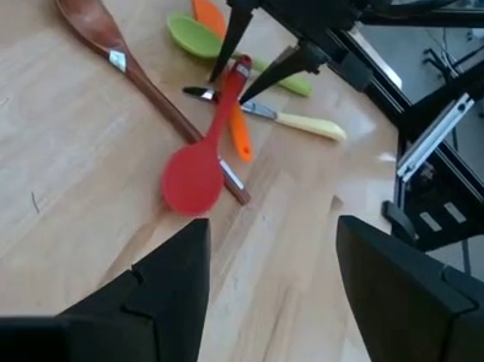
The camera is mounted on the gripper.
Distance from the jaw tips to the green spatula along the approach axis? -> 289 mm.
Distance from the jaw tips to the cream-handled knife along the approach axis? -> 330 mm.
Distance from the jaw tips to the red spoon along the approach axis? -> 165 mm.
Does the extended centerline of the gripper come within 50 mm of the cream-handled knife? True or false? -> False.
